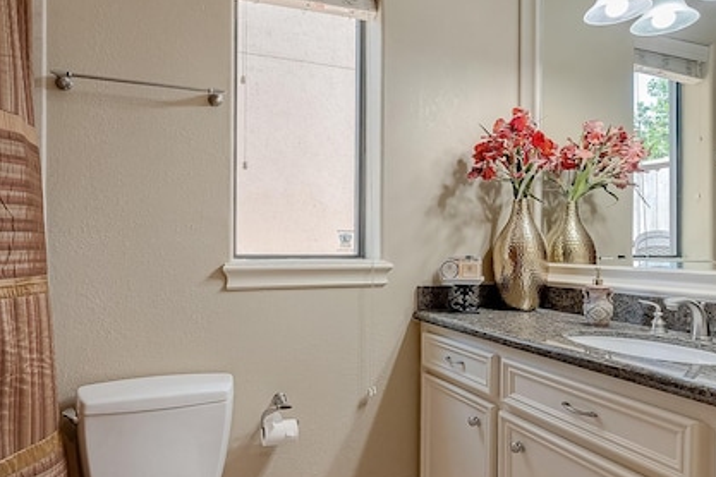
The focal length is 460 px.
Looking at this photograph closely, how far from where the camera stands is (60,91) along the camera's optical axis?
1309 mm

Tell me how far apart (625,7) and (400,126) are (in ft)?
2.90

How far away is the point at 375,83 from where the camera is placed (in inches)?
72.8

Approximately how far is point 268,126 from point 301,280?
608 mm

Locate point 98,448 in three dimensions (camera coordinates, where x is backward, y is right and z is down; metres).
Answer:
(-1.19, -0.74, 0.60)

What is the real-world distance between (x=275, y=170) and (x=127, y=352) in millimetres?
842

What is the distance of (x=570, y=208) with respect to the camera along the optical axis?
2.00 meters

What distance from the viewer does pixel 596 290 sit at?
167 centimetres

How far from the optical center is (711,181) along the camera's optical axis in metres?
1.59

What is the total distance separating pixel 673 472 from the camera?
0.99 m

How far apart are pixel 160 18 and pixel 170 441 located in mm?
1346

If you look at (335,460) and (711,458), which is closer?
(711,458)

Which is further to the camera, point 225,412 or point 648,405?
point 225,412

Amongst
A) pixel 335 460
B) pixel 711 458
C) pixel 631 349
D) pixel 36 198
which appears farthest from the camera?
pixel 335 460

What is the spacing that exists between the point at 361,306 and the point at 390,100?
0.82 meters

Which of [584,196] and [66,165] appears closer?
[66,165]

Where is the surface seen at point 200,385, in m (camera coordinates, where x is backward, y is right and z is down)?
(-1.34, -0.49, 0.45)

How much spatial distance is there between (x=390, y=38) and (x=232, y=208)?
93 centimetres

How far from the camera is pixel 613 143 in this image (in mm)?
1858

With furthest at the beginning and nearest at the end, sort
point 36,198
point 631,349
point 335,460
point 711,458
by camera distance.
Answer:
1. point 335,460
2. point 631,349
3. point 36,198
4. point 711,458

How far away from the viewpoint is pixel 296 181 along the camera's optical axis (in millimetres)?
1785

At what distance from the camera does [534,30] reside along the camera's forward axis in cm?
212

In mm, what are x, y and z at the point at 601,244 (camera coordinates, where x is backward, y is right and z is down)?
(-1923, 933, 27)
